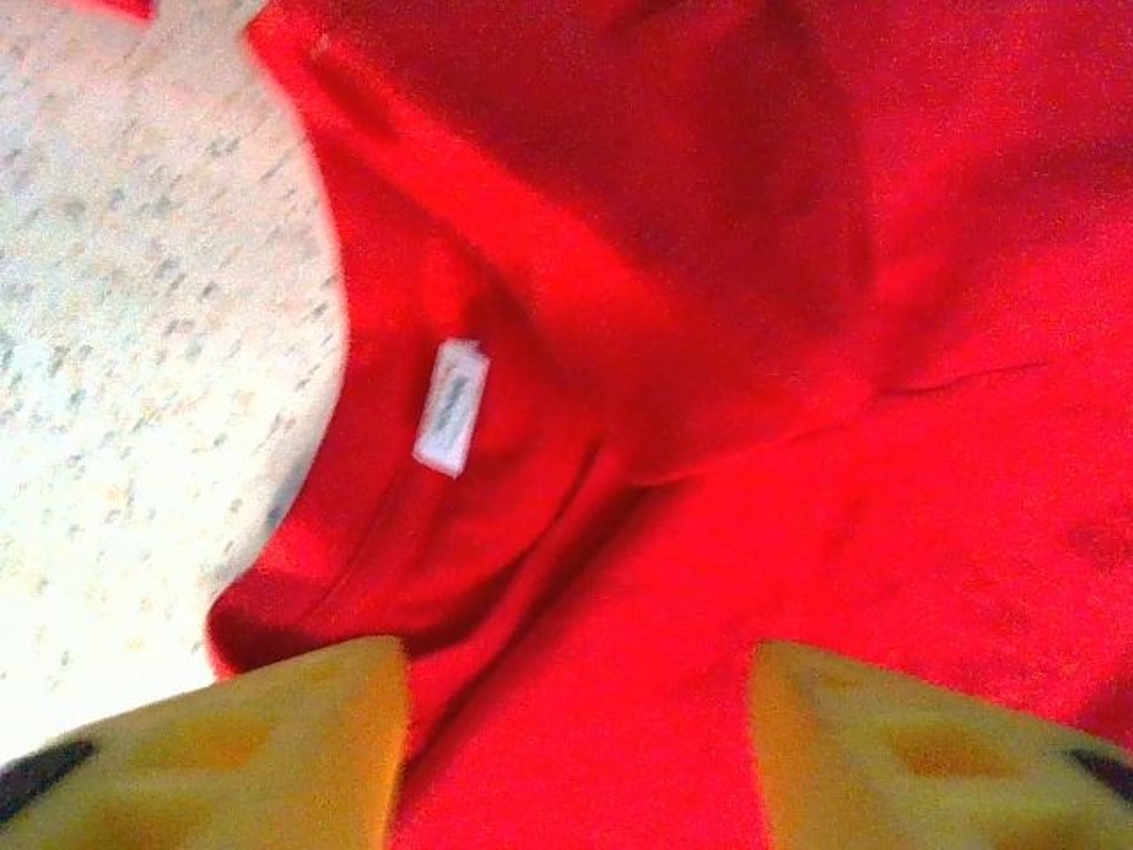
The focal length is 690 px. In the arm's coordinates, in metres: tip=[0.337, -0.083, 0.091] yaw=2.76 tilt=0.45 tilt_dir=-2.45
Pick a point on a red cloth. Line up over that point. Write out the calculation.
Red cloth: at (878, 193)
Spot straight below the gripper: (509, 543)
Offset right in the picture: about 0.087 m
Offset up in the picture: about 0.082 m
Picture right, in the arm's axes = (cos(yaw), sin(yaw)) = (cos(2.76), sin(2.76)) = (-0.928, 0.372)
Picture up, in the arm's axes = (-sin(yaw), cos(yaw)) = (-0.372, -0.928)
Move = offset right * picture right + offset up * picture up = 0.087 * (-0.928, 0.372) + 0.082 * (-0.372, -0.928) = (-0.111, -0.044) m
Goal = tip + move = (0.337, -0.083) + (-0.111, -0.044) = (0.226, -0.127) m
Length of the move = sqrt((-0.111)^2 + (-0.044)^2) = 0.119 m
Lined up before the move (within 0.02 m)? 0.119 >= 0.02, so no
